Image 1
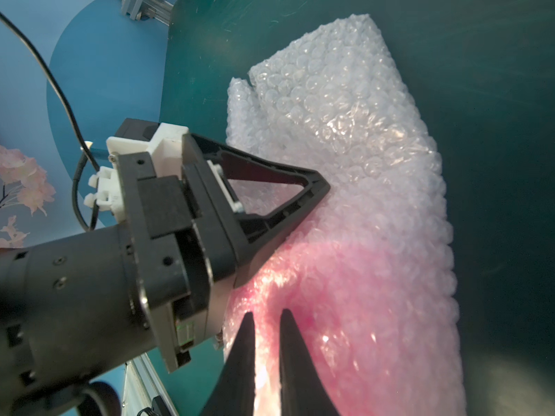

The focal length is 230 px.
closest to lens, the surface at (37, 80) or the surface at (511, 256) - the surface at (511, 256)
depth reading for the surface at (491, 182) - 122 mm
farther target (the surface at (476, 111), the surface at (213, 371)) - the surface at (213, 371)
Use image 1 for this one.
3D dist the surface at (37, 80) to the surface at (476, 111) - 644 mm
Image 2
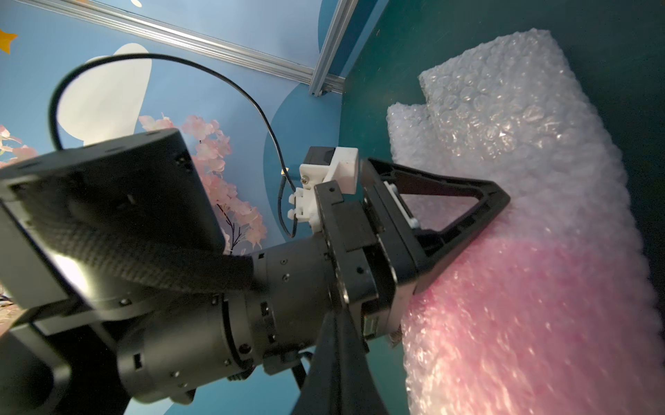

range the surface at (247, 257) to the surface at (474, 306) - 117 mm
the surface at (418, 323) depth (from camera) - 126 mm
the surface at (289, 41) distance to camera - 604 mm
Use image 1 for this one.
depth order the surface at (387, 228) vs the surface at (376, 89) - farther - the surface at (376, 89)
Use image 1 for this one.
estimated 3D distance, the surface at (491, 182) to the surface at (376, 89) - 73 mm
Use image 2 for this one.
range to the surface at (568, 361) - 97 mm
